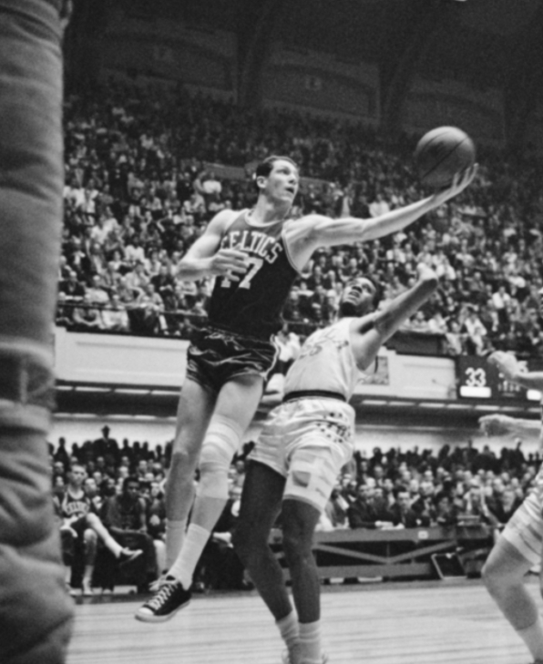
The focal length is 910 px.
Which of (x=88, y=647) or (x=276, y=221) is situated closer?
(x=276, y=221)

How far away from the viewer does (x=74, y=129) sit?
823 inches

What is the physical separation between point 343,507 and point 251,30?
15.7 meters

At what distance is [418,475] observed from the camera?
665 inches

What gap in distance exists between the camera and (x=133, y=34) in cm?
2401

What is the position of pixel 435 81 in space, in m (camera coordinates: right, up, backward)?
(5.01, 7.64, -27.62)

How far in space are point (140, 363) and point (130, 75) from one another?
10207 millimetres

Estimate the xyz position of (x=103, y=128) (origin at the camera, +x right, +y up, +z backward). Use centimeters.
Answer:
(-393, 476, -2135)

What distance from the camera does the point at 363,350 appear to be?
4.66 metres

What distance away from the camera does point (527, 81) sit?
2825 centimetres

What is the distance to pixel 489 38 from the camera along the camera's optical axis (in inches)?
1079

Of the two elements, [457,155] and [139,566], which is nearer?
[457,155]

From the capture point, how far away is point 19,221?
918mm

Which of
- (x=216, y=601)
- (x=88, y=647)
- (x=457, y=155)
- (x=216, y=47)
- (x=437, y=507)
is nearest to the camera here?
(x=457, y=155)

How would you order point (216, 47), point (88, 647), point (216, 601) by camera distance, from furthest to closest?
point (216, 47), point (216, 601), point (88, 647)

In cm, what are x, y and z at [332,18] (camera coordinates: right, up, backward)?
(175, 890, -2577)

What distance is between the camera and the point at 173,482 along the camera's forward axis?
4.19 meters

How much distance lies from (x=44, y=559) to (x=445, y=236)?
23.0 metres

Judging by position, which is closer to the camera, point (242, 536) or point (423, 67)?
point (242, 536)

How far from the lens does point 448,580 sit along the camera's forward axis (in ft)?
43.4

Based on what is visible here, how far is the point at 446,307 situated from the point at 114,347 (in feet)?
26.9

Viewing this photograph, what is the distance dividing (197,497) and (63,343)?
40.0 feet

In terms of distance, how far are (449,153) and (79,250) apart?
13.7 metres
